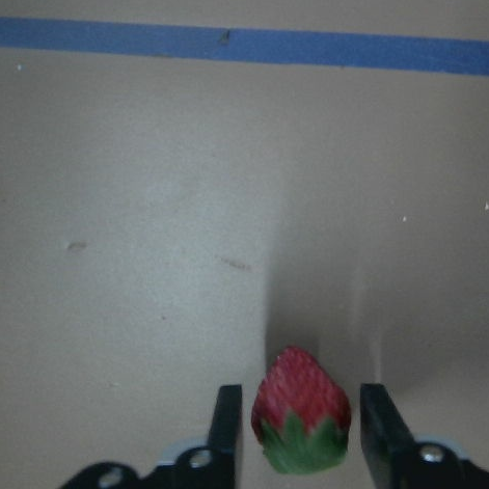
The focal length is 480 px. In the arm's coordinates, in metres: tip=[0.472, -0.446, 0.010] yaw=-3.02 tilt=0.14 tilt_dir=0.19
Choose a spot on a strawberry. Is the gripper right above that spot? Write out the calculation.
Strawberry: at (300, 413)
Going straight down, the gripper lands at: (300, 414)
Error right in the picture ≈ 0.001 m
Error up in the picture ≈ 0.010 m
Picture right, in the arm's axes = (cos(yaw), sin(yaw)) = (cos(-3.02), sin(-3.02)) = (-0.993, -0.121)
Picture up, in the arm's axes = (-sin(yaw), cos(yaw)) = (0.121, -0.993)
Move = error right × picture right + error up × picture up = 0.001 × (-0.993, -0.121) + 0.010 × (0.121, -0.993) = (0.000, -0.010) m
Goal = tip + move = (0.472, -0.446) + (0.000, -0.010) = (0.472, -0.456) m
Distance to move = √(0.000² + (-0.010)²) = 0.010 m
Lined up (within 0.02 m)? 0.010 < 0.02, so yes
